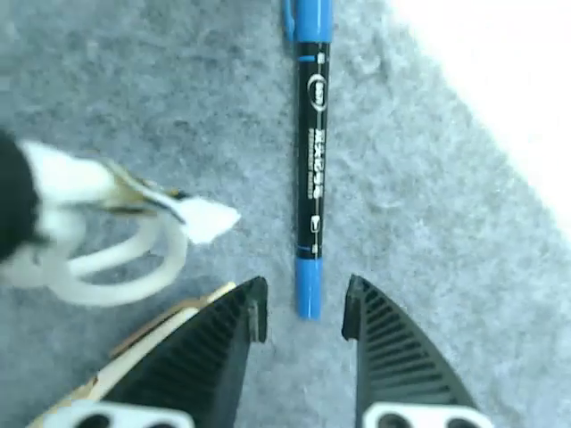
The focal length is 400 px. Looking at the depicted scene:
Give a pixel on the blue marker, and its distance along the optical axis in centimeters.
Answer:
(313, 178), 15.0 centimeters

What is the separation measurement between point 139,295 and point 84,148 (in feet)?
0.193

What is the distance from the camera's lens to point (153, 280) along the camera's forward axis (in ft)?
0.519

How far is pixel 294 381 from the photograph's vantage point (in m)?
0.173

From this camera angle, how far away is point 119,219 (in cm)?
15.2

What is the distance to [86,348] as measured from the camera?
0.164m

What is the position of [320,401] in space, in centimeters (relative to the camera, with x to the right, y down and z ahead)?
(1.1, 8.2, 17.6)

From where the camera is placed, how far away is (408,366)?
0.296ft

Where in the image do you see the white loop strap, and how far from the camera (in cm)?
(116, 259), 15.4 cm

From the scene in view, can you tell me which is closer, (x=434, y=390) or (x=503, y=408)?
(x=434, y=390)

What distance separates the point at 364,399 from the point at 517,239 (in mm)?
117

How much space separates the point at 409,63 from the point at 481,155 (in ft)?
0.148

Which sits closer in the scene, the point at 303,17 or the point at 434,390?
the point at 434,390

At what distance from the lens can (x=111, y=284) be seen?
15.8 cm

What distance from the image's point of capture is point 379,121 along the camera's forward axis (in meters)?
0.150

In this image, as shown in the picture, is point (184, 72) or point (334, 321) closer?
point (184, 72)

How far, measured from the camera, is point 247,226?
15.6cm

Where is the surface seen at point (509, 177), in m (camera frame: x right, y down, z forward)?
(0.083, -0.014, 0.158)

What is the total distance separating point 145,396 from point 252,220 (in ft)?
0.278
